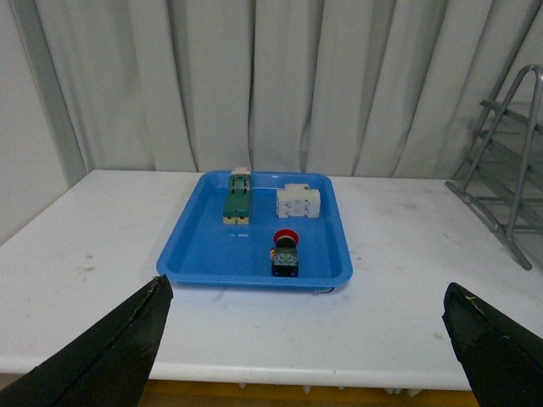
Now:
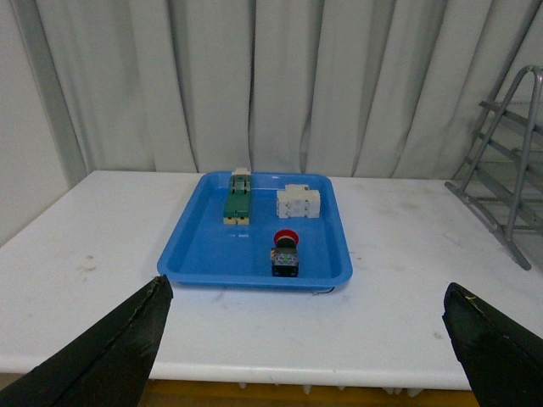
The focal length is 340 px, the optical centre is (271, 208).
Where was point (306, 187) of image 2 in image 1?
[306, 187]
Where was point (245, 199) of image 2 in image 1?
[245, 199]
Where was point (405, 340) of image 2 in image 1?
[405, 340]
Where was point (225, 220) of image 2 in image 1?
[224, 219]
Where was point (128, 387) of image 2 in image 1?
on the gripper
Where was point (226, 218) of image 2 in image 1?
[226, 217]
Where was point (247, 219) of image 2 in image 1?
[247, 218]
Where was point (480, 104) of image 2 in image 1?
[481, 103]
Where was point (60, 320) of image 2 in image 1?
[59, 321]
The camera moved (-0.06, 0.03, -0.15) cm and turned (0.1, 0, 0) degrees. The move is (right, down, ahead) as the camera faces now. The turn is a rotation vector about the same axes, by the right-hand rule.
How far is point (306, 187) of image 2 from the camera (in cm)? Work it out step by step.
In image 1: (306, 187)
Lens distortion: small
Corrected for the turn = (306, 187) rotated by (-0.1, 0, 0) degrees = (306, 188)
Shift in y = 188 - 187 = 1 px, too small to triangulate
Depth by eye: about 63.7 cm
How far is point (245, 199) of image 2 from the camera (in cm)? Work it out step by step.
In image 1: (245, 199)
Lens distortion: small
Corrected for the turn = (245, 199) rotated by (-0.1, 0, 0) degrees = (245, 200)
Shift in y = 200 - 199 = 1 px, too small to triangulate
Depth by eye: about 61.3 cm
